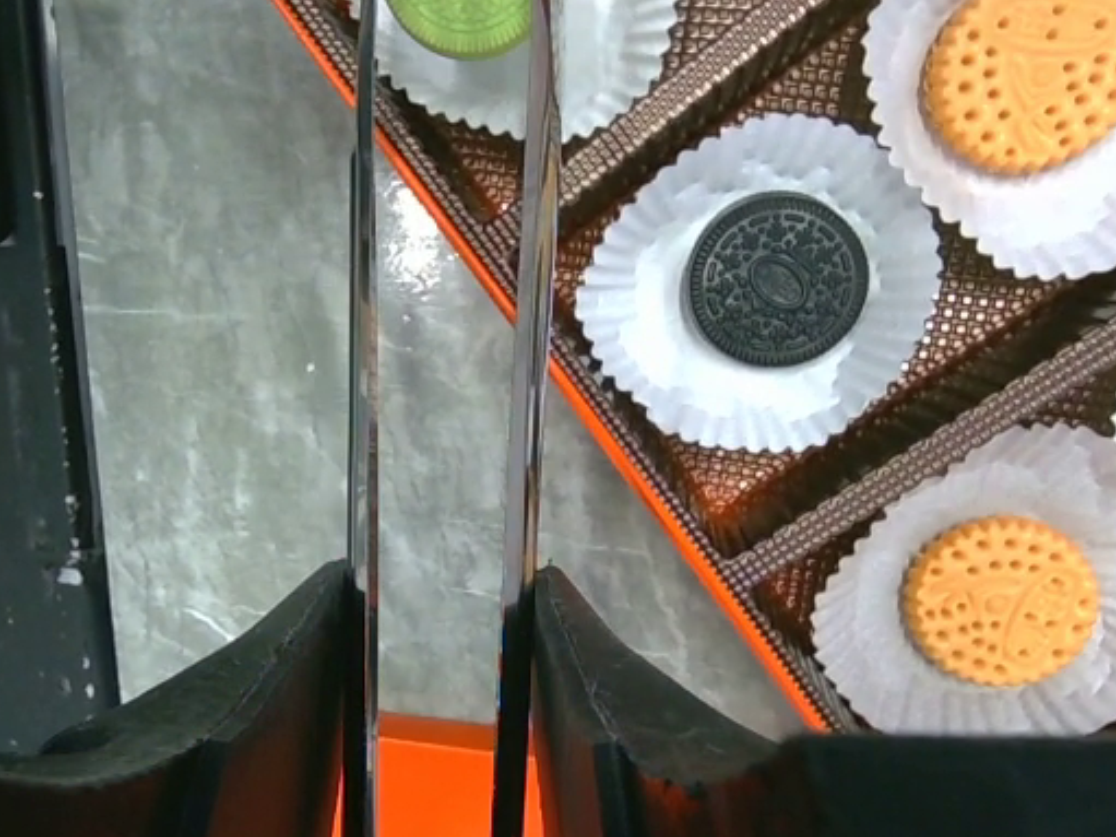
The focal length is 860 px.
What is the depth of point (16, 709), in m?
0.322
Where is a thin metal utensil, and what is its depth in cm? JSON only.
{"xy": [359, 698], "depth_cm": 13.6}
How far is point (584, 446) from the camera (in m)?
0.264
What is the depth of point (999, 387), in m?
0.199
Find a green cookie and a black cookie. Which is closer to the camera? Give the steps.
Green cookie: pixel (466, 5), depth ≈ 19.0 cm
Black cookie: pixel (776, 278), depth ≈ 23.1 cm
Comparison: 19.0 < 23.1
Closer: green cookie
